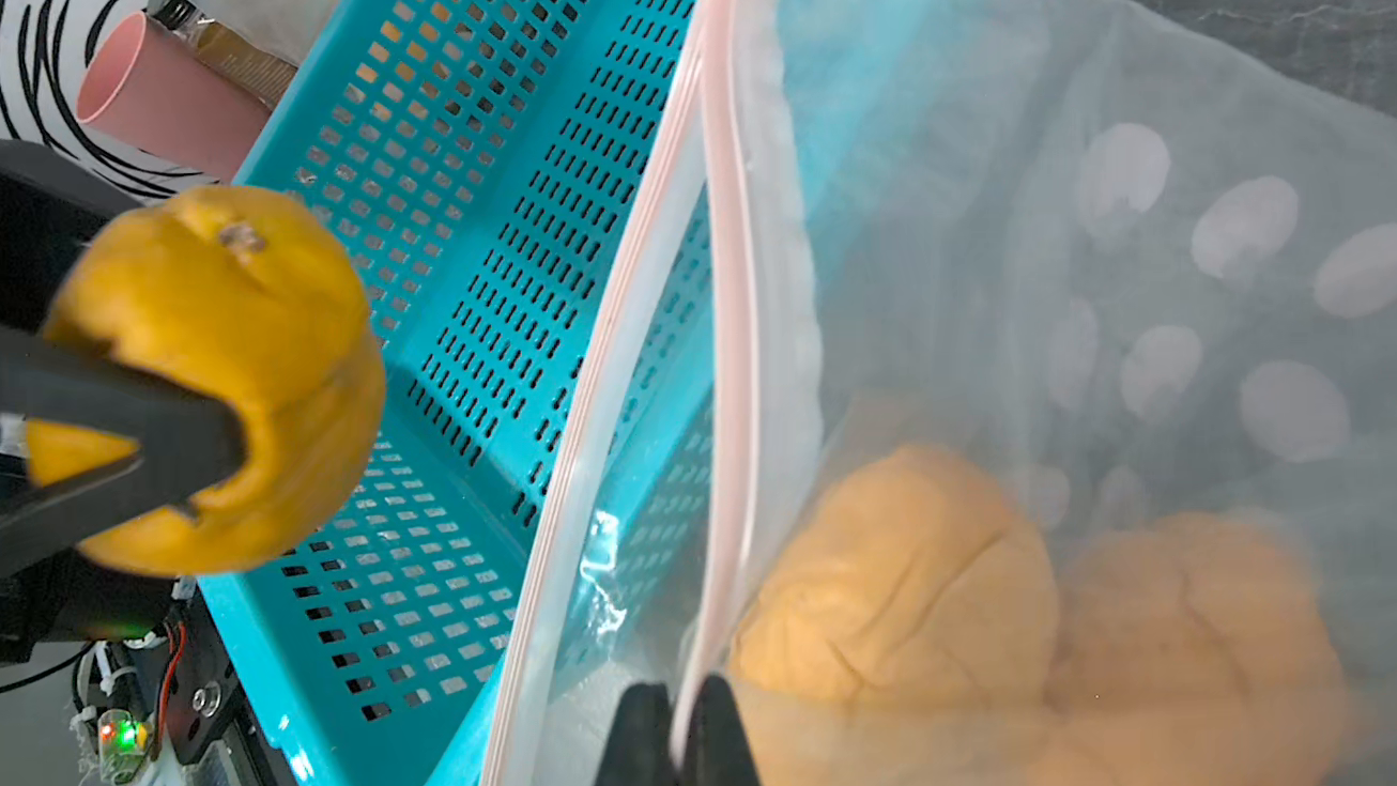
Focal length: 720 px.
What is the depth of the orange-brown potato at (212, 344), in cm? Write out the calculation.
Physical span ≈ 6.9 cm
Edge pixels: (187, 192), (250, 568)
Span in the image = √((250 − 187)² + (568 − 192)²) = 381 px
Depth = focal length × physical span ÷ span in the image = 720 × 6.9 ÷ 381 = 13.0 cm
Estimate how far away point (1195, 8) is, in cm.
24.0
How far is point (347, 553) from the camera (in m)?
0.268
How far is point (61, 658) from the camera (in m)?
0.462
